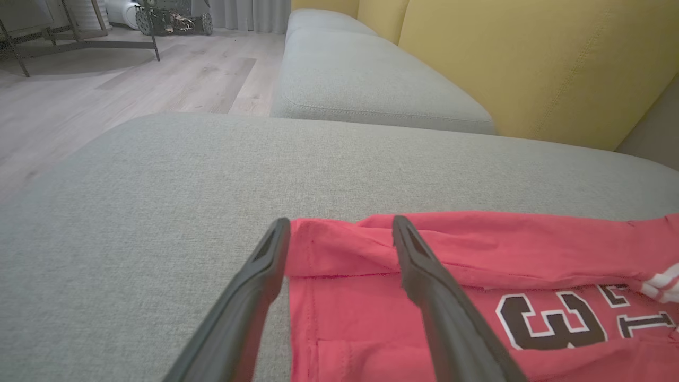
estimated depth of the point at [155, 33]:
237.5 cm.
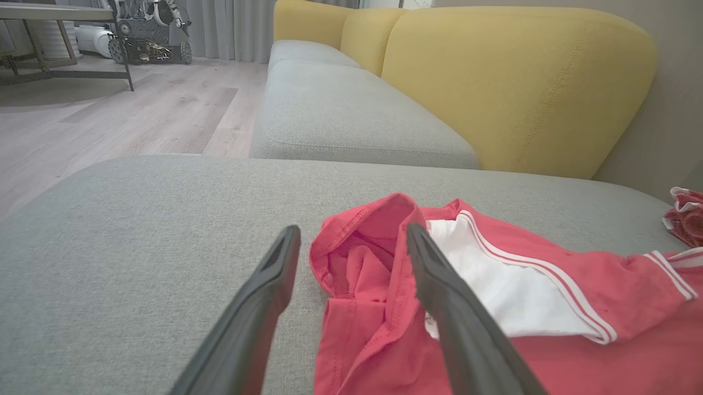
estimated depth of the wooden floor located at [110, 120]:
130.3 cm.
